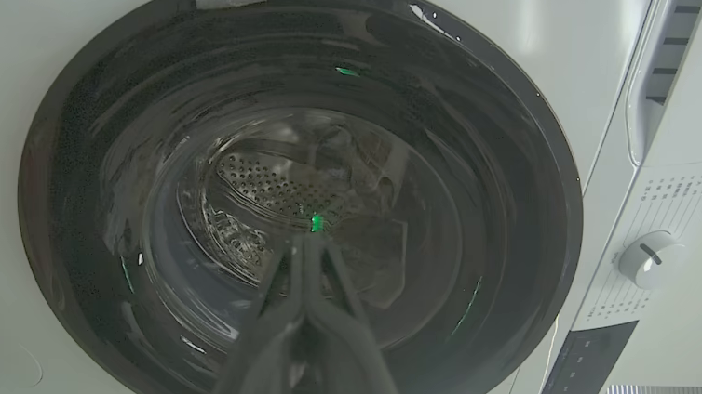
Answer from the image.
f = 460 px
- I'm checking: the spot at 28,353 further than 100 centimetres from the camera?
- No
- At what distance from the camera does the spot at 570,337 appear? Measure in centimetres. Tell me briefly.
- Looks like 55 centimetres.
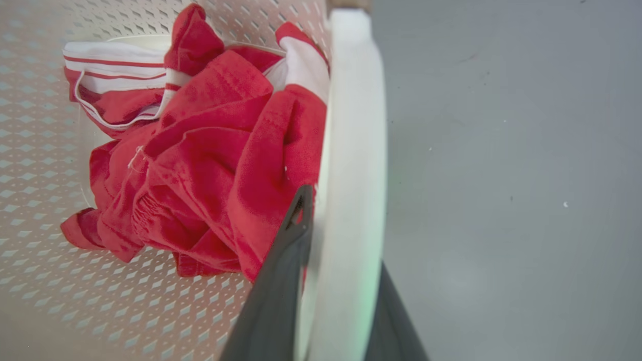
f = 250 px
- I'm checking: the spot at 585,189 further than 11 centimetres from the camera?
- Yes
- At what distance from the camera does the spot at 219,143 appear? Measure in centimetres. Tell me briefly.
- Looks like 15 centimetres.
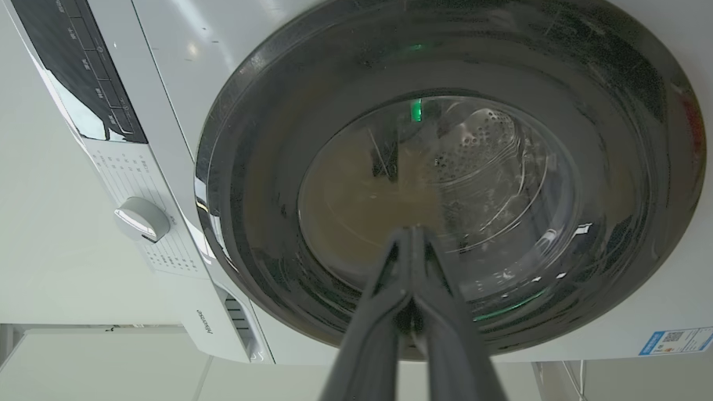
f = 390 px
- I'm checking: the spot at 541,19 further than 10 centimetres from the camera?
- Yes
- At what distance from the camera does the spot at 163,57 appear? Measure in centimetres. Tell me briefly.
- Looks like 38 centimetres.
